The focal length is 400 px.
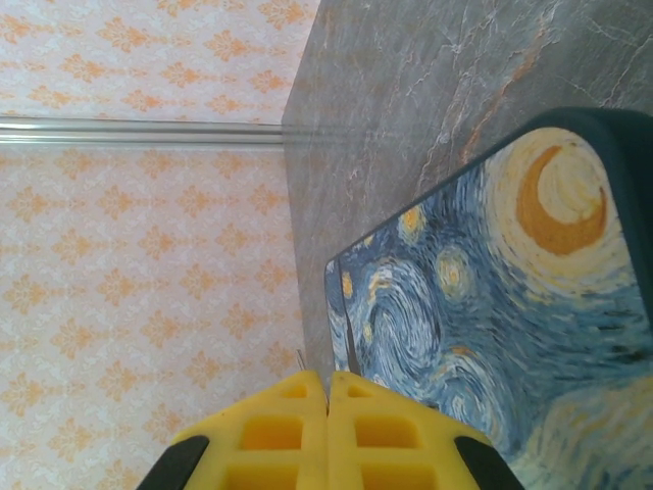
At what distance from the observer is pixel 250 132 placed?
724 millimetres

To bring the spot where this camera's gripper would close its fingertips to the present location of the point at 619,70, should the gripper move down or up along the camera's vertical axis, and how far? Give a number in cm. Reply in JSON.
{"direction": "up", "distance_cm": 9.3}

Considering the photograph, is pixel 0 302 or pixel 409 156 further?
pixel 0 302

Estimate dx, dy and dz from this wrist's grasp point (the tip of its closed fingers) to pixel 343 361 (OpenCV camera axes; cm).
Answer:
(0.6, 2.5, 10.7)

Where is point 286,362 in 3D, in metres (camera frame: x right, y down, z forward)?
(-0.076, 0.206, 0.677)

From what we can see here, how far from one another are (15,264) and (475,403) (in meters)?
0.715

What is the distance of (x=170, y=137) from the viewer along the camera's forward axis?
2.251 ft

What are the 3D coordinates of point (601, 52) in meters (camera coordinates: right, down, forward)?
(0.096, -0.067, 0.140)

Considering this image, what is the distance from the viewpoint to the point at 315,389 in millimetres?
81

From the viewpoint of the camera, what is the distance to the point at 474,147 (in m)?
0.209

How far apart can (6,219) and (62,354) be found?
22.6cm

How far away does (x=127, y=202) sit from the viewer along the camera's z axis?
0.663 meters

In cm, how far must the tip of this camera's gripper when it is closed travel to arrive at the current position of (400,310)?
5.2

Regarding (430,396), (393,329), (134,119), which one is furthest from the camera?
(134,119)

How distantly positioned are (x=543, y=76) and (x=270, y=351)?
1.971 ft

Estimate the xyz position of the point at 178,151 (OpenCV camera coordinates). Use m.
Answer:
(-0.271, -0.160, 0.706)

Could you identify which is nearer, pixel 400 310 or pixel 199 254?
pixel 400 310

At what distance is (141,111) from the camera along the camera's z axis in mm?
648

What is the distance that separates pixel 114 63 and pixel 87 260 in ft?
0.989

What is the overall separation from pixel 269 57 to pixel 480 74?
0.421 metres

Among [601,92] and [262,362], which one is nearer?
[601,92]

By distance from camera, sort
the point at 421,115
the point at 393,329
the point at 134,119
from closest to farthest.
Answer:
the point at 393,329 < the point at 421,115 < the point at 134,119

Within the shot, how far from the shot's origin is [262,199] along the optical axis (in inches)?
28.75

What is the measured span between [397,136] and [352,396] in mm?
238

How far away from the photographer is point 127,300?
0.631 meters

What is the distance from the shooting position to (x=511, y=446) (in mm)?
91

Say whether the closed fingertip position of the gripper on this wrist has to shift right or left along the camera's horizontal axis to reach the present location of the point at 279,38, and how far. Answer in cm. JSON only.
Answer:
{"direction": "left", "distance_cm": 6.8}
